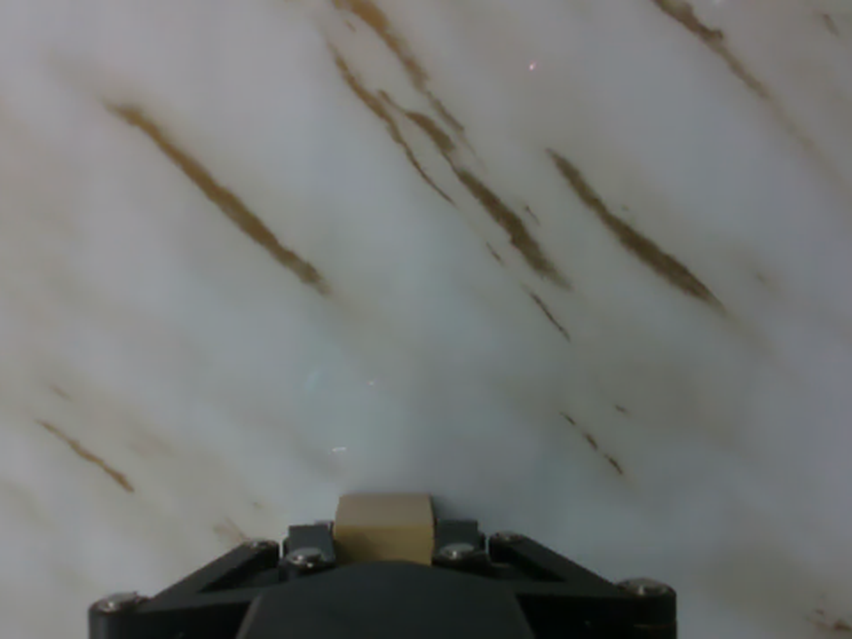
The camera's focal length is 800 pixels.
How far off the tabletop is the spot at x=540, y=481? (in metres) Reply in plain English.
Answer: Its height is 0.000m.
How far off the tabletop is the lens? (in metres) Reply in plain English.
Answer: It's 0.258m up.
